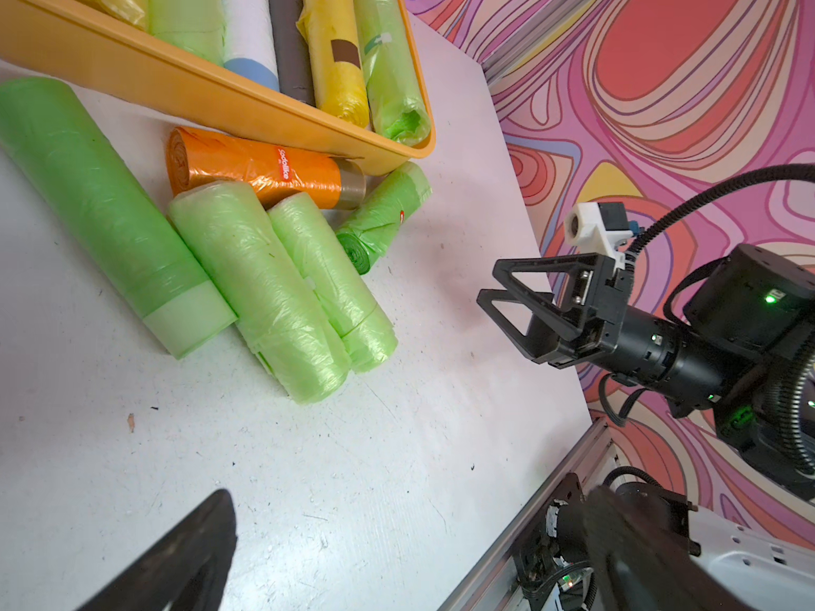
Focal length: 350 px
### Does a band rising from the image's bottom edge touch the boxed green roll at pixel (357, 317) before it touches the orange roll at pixel (206, 156)?
yes

### If the robot grabbed at the view's centre and missed the orange roll at pixel (206, 156), which way should the next attempt move, right or left?
left

### Which side of the boxed green roll at pixel (357, 317) would I tap, left or right as seen in the image, to move it farther from the orange roll at pixel (206, 156)?
left

### If this photo were turned upside down, which would then appear lower in it: the orange roll at pixel (206, 156) or the boxed green roll at pixel (357, 317)?
the orange roll

